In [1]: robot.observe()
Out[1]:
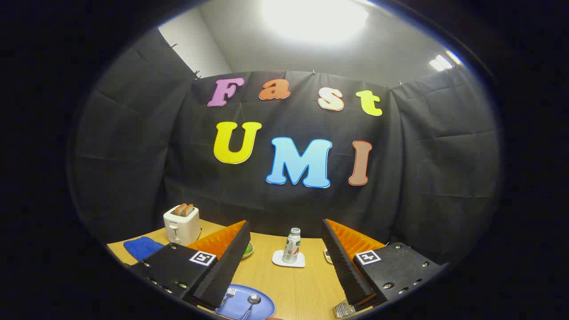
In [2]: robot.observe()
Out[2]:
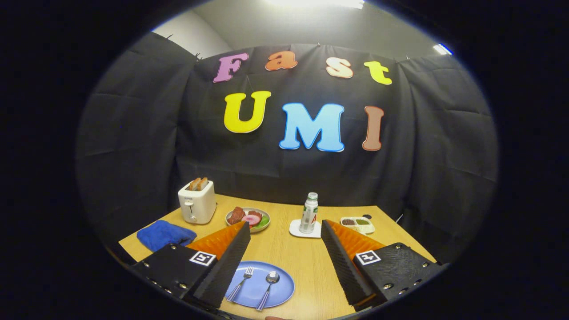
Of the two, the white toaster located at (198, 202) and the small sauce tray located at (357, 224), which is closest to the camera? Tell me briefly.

The white toaster is in front.

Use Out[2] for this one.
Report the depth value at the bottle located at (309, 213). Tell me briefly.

471 millimeters.

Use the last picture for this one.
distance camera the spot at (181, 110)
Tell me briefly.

It's about 714 millimeters away.

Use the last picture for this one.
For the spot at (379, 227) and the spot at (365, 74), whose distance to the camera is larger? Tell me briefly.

I'd go with the spot at (365, 74).

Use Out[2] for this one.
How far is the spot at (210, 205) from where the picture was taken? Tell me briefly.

Estimated at 506 millimeters.

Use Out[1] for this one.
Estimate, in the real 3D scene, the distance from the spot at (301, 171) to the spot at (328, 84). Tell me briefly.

Just about 634 millimeters.

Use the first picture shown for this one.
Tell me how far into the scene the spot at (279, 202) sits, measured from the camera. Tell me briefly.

686 millimeters, roughly.

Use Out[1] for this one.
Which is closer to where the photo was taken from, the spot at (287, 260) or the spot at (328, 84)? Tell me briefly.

It's the spot at (287, 260).

